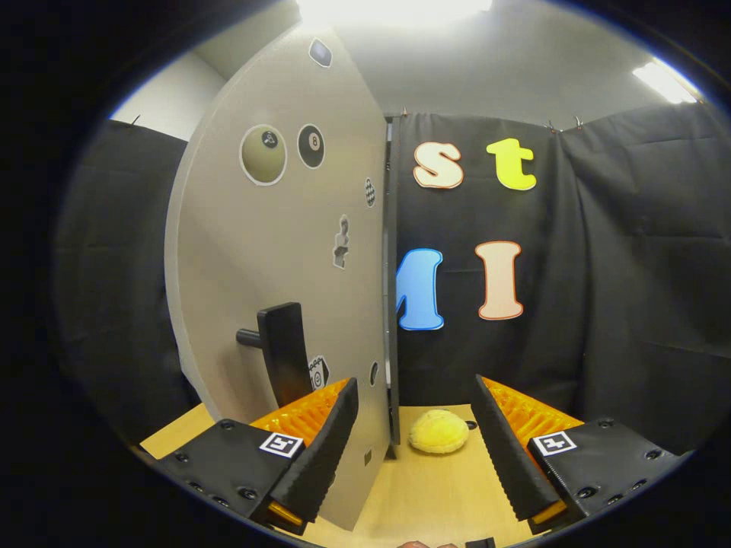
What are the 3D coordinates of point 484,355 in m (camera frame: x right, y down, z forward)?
(0.395, 0.323, 0.737)

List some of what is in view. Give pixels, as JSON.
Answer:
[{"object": "door", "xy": [283, 251]}]

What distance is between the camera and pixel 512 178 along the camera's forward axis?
0.718 metres

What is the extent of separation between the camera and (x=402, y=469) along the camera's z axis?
1.376 feet

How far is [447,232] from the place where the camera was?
2.538 ft

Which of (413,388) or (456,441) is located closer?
(456,441)

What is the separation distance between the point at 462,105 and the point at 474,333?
1.080m

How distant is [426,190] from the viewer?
789mm

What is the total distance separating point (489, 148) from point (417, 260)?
56.7cm

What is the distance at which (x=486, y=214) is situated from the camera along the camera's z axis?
0.742 meters

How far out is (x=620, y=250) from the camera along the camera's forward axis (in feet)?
1.597

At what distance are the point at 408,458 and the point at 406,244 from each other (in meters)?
0.737

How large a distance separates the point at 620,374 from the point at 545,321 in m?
0.412

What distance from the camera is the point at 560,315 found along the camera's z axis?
0.645 metres

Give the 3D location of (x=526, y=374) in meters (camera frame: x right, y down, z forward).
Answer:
(0.555, 0.418, 0.682)

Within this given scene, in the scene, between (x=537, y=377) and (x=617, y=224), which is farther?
(x=537, y=377)

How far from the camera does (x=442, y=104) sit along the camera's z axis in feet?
2.633
